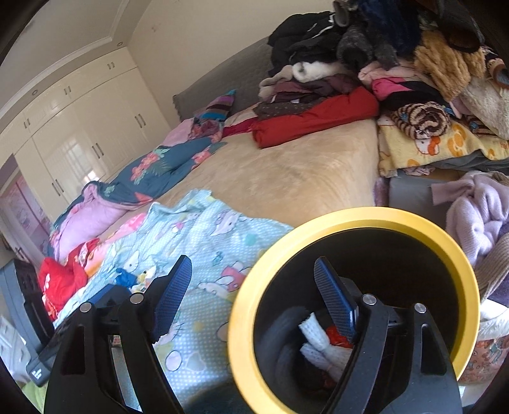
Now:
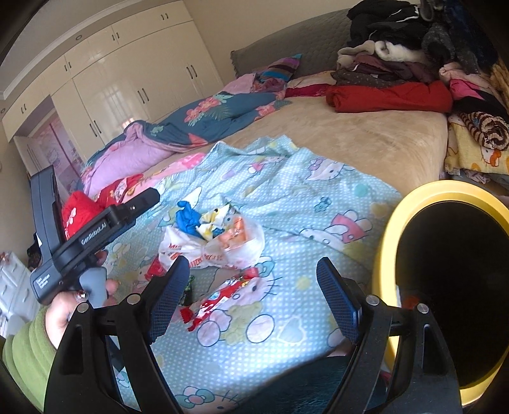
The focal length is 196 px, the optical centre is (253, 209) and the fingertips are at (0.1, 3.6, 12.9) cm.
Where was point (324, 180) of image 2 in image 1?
[223, 234]
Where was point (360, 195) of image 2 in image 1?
[249, 244]
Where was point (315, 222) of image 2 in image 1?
[210, 275]
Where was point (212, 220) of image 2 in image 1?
[142, 280]
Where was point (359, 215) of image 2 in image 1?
[244, 265]
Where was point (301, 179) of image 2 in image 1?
[207, 235]
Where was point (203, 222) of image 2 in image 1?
[139, 282]
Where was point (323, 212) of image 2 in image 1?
[217, 265]
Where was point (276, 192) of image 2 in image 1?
[188, 250]
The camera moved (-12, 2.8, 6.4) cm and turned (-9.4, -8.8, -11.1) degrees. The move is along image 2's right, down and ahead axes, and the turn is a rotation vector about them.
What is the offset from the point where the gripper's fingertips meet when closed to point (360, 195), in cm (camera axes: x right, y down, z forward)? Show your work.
Match in image 1: (249, 244)
Lens distortion: too large to triangulate
Estimated depth: about 25.5 cm
Right of the camera: about 15.7 cm
Down from the camera: about -2.0 cm
From the fingertips = (right, down, depth) - fingertips = (15.7, -2.0, 25.5) - (0.1, 3.6, 12.9) = (15.6, -5.6, 12.6) cm
Would closing now pinch that exact spot? no
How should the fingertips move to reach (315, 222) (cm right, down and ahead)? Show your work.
Match in image 1: (210, 275)
Lens distortion: too large to triangulate
Estimated depth: about 25.3 cm
Right of the camera: about 8.4 cm
Down from the camera: about 1.8 cm
From the fingertips = (right, down, depth) - fingertips = (8.4, 1.8, 25.3) - (0.1, 3.6, 12.9) = (8.3, -1.8, 12.4) cm
Would closing now pinch that exact spot? no
